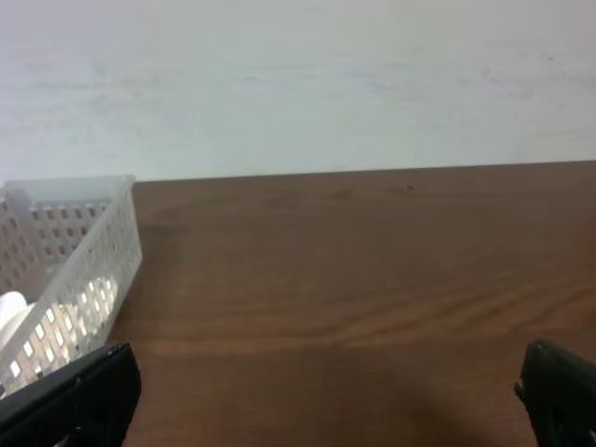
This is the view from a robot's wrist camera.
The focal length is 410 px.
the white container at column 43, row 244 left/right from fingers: left 29 cm
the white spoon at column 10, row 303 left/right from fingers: left 26 cm
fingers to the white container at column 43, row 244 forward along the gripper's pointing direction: 30 cm
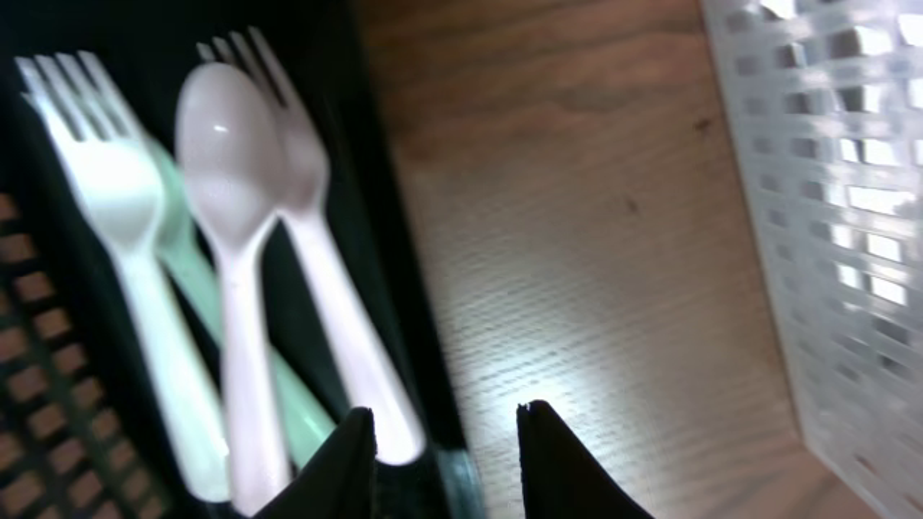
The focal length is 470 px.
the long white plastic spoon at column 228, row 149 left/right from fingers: left 7 cm
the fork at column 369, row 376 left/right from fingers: left 3 cm
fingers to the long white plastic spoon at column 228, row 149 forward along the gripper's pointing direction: 7 cm
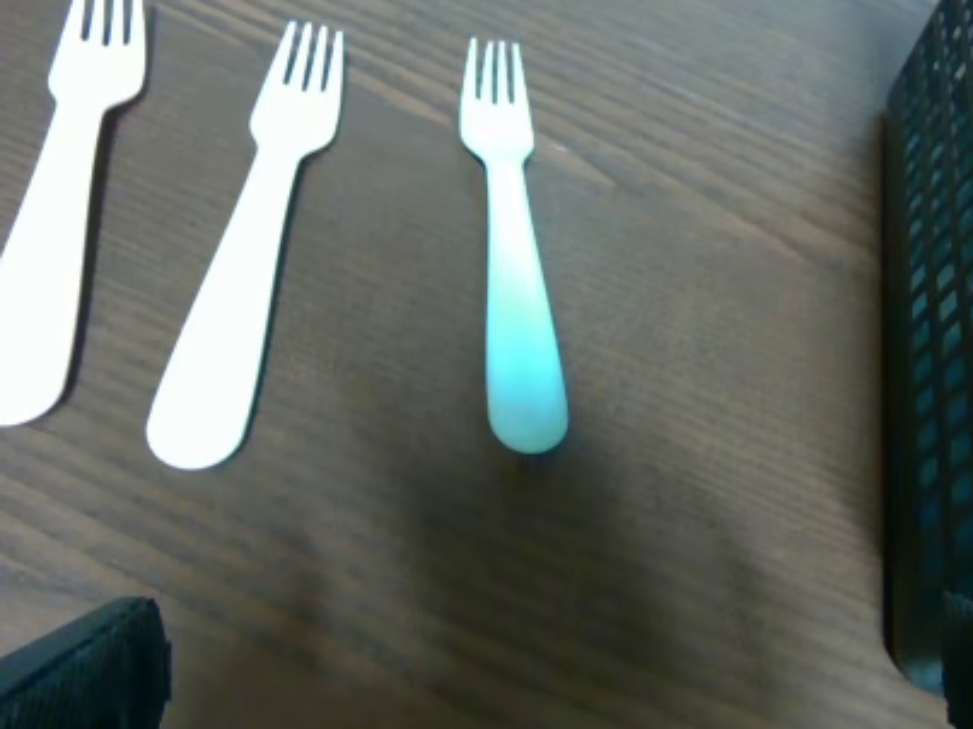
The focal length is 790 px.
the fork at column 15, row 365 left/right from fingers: left 14 cm
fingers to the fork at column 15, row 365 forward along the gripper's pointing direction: 10 cm
